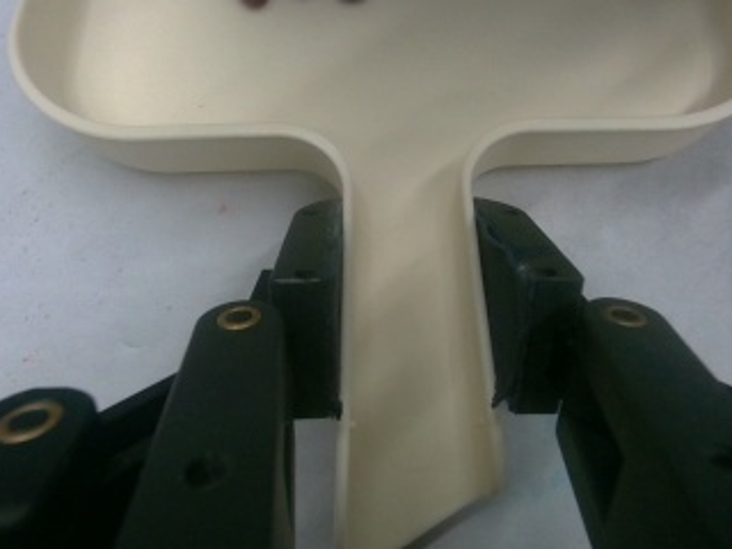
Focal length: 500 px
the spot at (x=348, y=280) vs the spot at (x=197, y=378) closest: the spot at (x=197, y=378)
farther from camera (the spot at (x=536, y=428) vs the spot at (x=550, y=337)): the spot at (x=536, y=428)
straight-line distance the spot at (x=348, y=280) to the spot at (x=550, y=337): 4 centimetres
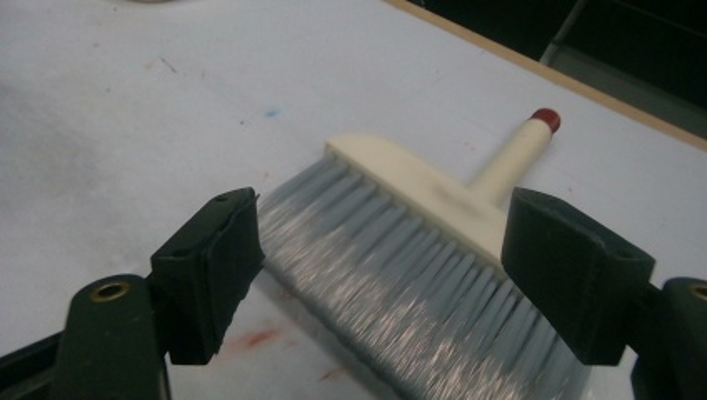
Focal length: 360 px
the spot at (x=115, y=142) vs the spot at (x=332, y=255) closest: the spot at (x=332, y=255)
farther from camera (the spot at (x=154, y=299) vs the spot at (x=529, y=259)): the spot at (x=529, y=259)
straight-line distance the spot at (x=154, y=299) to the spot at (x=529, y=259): 8 centimetres
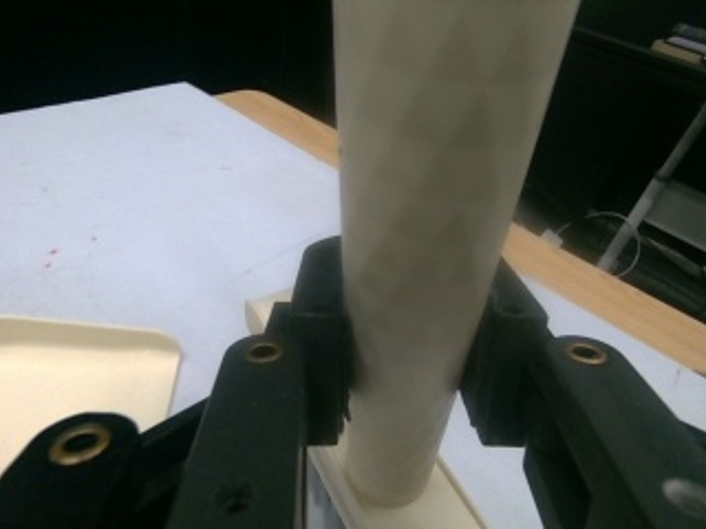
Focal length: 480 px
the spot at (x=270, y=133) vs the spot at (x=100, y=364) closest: the spot at (x=100, y=364)
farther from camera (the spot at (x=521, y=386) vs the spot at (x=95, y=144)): the spot at (x=95, y=144)
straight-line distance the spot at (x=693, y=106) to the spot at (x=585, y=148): 34 centimetres
